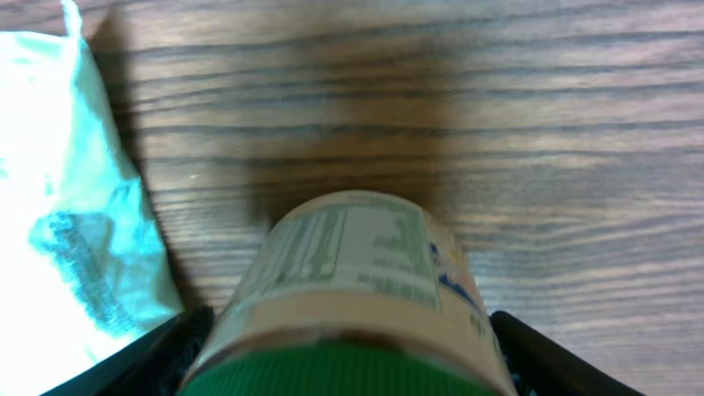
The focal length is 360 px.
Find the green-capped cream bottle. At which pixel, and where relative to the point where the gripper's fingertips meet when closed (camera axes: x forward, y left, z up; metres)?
[352,287], offset (-0.031, -0.001, 0.019)

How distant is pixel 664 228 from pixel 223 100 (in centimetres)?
13.4

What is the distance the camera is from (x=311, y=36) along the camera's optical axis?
9.2cm

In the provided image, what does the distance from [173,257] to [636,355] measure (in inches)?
6.47

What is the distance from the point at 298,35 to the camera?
9.3 cm

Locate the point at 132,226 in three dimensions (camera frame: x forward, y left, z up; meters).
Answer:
(0.109, 0.066, -0.009)

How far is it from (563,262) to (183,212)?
123 mm

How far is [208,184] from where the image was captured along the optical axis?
111 millimetres

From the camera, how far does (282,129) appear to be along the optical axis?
102mm

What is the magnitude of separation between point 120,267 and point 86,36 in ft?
0.215

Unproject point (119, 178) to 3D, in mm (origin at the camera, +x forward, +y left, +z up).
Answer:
(101, 66, 5)

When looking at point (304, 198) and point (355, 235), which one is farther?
point (304, 198)

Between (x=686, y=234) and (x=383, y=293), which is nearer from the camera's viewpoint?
(x=383, y=293)

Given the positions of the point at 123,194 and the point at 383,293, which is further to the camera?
the point at 123,194

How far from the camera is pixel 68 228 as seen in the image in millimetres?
92

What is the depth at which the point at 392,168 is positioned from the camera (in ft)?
0.342

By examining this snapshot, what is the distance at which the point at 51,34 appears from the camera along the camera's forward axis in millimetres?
98

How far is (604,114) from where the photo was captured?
93mm
